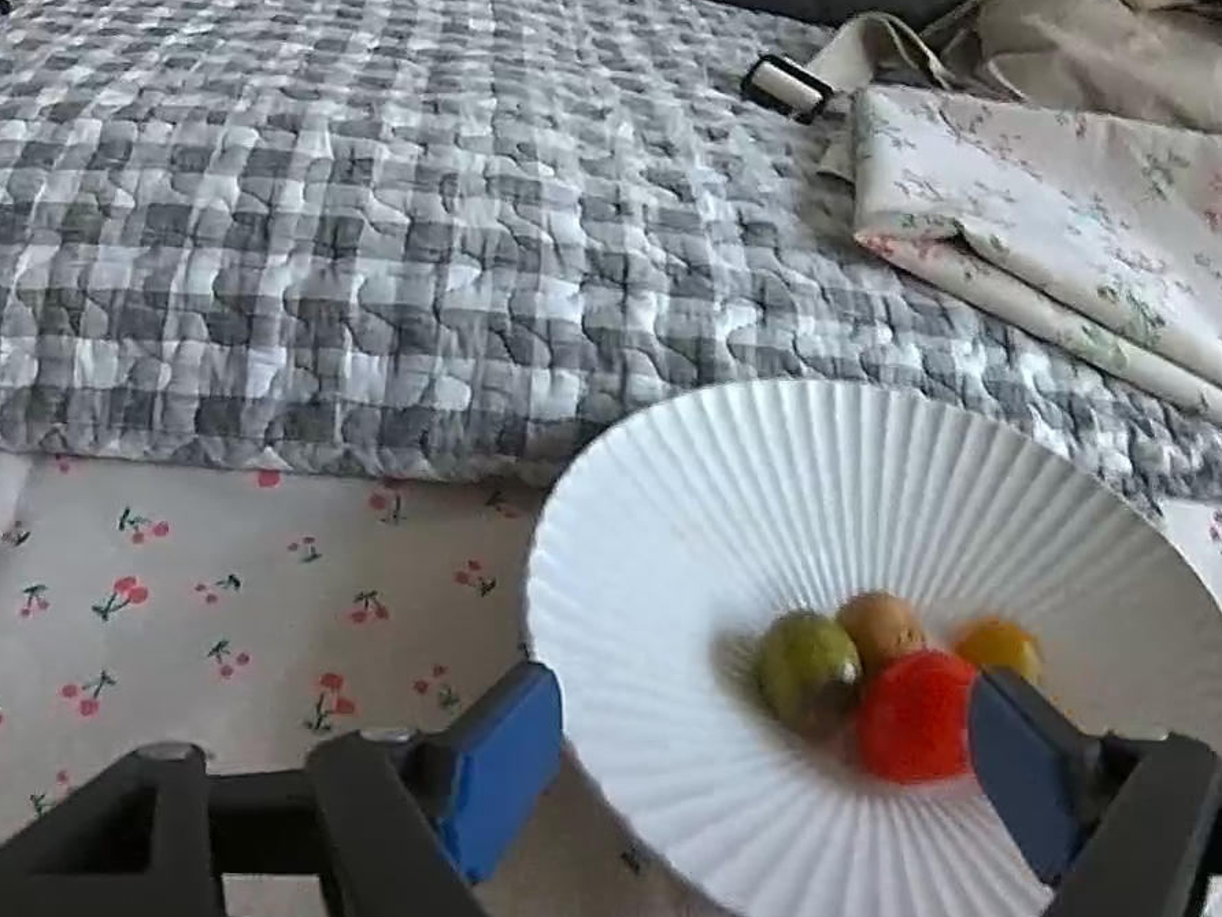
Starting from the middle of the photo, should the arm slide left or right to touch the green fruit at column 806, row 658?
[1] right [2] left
1
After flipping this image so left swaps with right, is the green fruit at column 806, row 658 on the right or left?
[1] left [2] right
1
